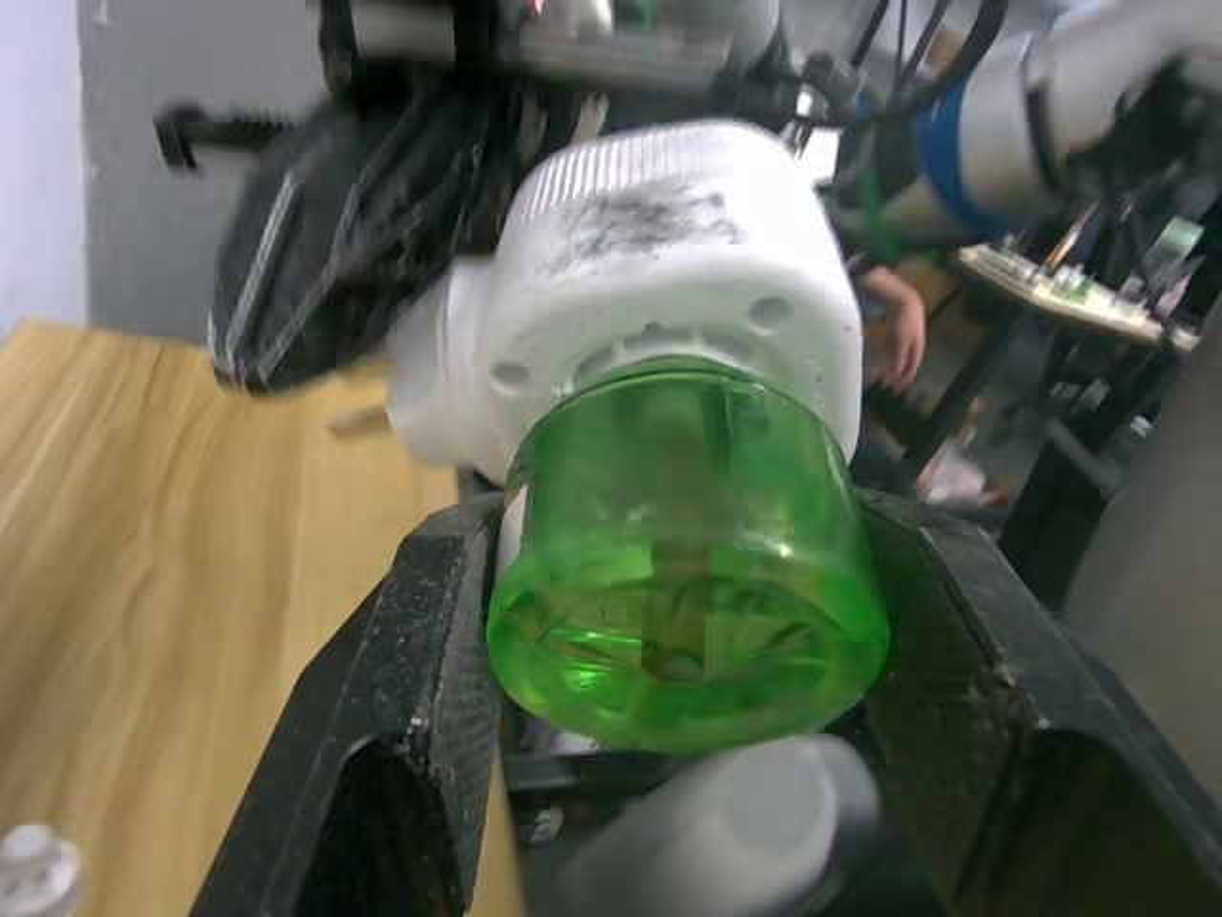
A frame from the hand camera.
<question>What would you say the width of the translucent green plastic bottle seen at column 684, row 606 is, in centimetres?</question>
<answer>3.9</answer>
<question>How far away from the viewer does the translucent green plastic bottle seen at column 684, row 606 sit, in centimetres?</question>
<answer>7.3</answer>
